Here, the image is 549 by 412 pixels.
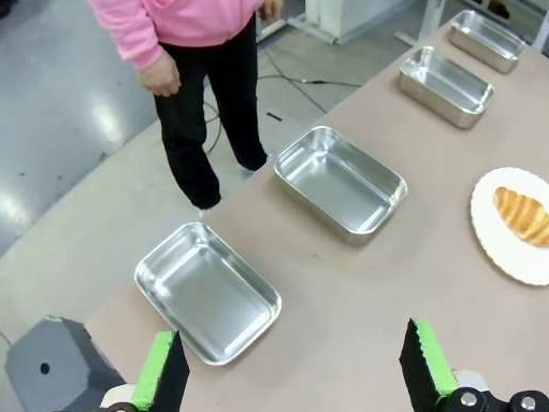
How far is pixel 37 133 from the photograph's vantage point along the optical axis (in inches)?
79.28

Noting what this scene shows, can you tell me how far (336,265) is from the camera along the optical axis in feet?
1.828

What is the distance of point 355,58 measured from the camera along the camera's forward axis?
216.7cm

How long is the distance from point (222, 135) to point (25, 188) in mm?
1120

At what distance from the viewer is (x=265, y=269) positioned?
1.822ft

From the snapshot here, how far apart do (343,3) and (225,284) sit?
2009 mm

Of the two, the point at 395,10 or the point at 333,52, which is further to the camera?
the point at 395,10

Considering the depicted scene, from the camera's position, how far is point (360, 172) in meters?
0.609

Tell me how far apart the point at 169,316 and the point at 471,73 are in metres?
0.723

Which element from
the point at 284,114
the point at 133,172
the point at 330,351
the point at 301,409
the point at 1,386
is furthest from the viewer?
the point at 284,114

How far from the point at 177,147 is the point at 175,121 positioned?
146 millimetres

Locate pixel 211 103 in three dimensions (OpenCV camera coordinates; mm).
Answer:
(-332, -544, 2005)

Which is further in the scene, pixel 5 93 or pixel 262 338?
pixel 5 93

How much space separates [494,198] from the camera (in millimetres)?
586

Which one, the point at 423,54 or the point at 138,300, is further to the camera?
the point at 423,54

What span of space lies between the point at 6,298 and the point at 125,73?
1.490 meters

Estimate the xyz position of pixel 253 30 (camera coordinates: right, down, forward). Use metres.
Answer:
(-0.061, -0.523, 1.085)

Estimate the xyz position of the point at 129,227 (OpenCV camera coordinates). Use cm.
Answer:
(-64.9, 9.1, 166.5)

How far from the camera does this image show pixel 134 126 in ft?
6.500

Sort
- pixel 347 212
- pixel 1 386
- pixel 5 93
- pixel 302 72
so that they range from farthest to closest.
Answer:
pixel 5 93
pixel 302 72
pixel 1 386
pixel 347 212

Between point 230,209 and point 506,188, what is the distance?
0.474 metres

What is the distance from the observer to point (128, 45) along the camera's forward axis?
768 mm

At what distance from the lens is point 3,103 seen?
86.95 inches
